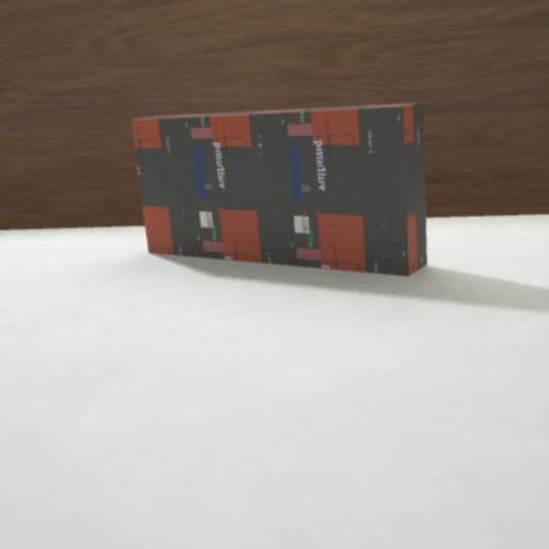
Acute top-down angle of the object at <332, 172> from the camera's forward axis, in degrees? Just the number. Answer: 55
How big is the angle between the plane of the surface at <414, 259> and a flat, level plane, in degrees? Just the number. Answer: 90
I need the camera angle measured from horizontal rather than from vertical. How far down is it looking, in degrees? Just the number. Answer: 15
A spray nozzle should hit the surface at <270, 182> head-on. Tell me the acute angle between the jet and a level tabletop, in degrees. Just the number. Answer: 0
